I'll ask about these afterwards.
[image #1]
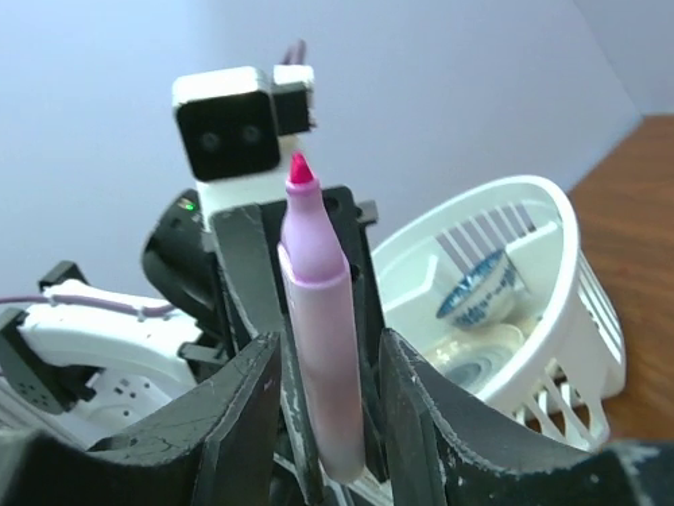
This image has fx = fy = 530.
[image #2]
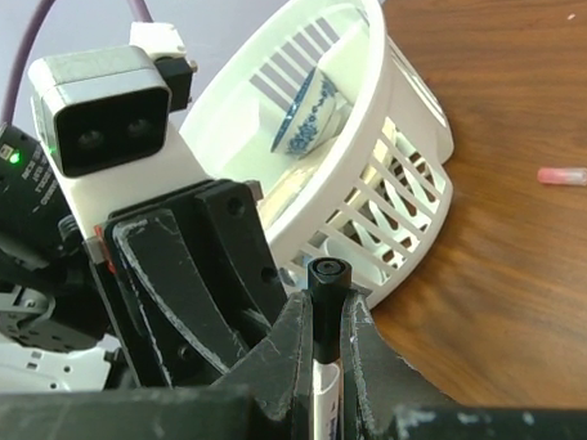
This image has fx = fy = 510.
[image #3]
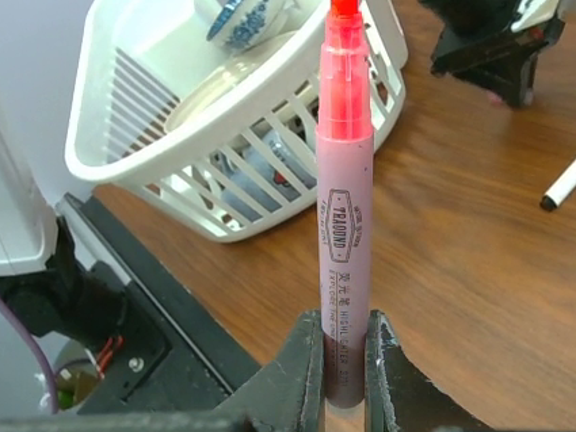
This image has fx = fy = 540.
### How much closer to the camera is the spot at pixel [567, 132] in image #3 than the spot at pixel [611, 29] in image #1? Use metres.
0.390

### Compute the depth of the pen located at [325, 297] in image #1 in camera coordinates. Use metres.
0.120

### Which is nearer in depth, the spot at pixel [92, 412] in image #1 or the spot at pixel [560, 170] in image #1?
spot at pixel [92, 412] in image #1

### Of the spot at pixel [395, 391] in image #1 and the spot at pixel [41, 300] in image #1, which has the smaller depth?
spot at pixel [395, 391] in image #1

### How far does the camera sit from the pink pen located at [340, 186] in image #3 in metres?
0.102

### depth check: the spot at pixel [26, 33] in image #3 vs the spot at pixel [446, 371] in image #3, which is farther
spot at pixel [26, 33] in image #3

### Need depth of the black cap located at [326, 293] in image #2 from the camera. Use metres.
0.134

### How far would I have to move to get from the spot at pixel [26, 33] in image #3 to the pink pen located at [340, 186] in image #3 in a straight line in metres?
0.727

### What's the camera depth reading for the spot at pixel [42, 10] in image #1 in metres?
0.679

